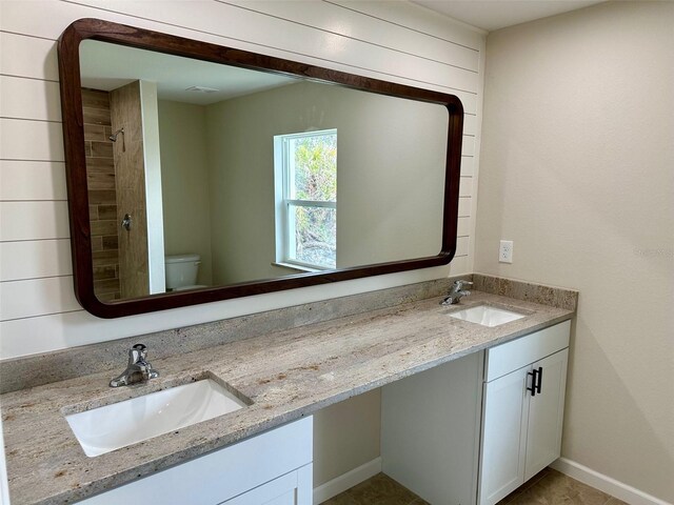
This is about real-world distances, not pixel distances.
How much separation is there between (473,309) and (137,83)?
183cm

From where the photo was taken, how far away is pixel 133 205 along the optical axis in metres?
1.47

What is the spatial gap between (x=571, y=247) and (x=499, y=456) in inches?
40.2

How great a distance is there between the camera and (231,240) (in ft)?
5.66

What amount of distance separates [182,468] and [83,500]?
204 mm

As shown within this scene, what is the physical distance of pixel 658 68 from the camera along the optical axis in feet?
6.36

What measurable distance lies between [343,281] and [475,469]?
954 millimetres

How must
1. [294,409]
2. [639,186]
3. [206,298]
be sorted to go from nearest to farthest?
[294,409] < [206,298] < [639,186]

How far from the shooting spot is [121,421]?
4.38ft

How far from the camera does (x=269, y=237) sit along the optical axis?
186cm

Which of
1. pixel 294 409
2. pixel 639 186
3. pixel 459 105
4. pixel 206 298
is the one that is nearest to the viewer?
pixel 294 409

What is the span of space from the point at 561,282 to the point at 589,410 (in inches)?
24.7

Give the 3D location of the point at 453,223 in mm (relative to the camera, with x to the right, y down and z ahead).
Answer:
(608, -151, 2469)

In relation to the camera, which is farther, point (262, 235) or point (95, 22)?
point (262, 235)

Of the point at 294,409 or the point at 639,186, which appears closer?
the point at 294,409

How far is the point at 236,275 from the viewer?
173cm

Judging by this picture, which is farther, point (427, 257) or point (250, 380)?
point (427, 257)

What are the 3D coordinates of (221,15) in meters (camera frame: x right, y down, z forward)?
(-0.39, -0.80, 1.58)

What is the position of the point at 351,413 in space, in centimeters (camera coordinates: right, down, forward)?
(7, 77, 224)

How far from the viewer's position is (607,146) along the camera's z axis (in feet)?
6.93

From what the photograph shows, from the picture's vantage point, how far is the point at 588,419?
2281 mm

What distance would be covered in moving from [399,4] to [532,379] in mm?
1752

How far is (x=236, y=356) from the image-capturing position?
63.2 inches
